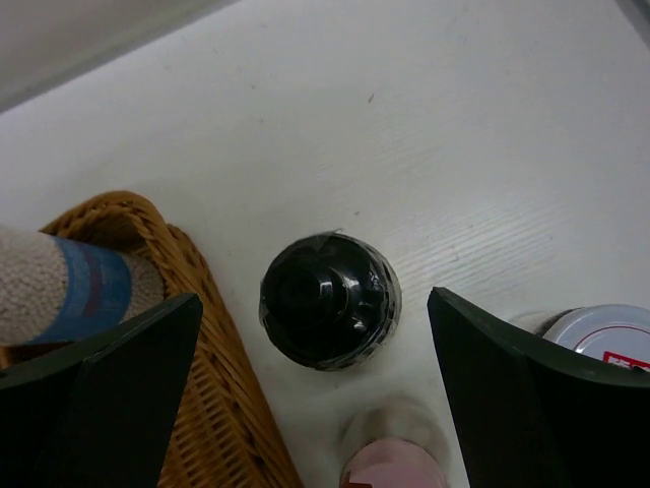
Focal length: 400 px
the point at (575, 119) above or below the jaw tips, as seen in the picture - above
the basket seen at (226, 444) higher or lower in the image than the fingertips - lower
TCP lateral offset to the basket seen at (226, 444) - 6 cm to the left
